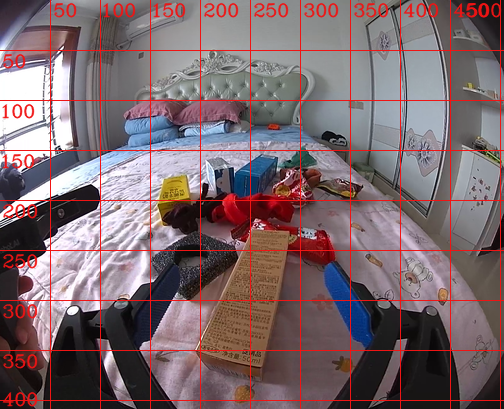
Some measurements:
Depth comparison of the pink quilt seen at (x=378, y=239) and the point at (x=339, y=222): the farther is the point at (x=339, y=222).
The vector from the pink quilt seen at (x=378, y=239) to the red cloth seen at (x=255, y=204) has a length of 17.2 centimeters.
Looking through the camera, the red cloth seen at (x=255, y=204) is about 23.7 centimeters away.
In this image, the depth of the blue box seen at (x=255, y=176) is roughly 31.9 centimeters.
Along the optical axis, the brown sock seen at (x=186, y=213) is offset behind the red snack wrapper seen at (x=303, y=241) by 6.1 centimeters.
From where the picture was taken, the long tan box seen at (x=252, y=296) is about 11.2 centimeters away.
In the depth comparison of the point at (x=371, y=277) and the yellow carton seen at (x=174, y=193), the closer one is the point at (x=371, y=277).
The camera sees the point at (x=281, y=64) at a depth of 163.8 centimeters.
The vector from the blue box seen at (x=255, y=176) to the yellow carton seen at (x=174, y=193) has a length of 13.6 centimeters.
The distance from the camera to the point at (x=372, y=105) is 168.6 centimeters.
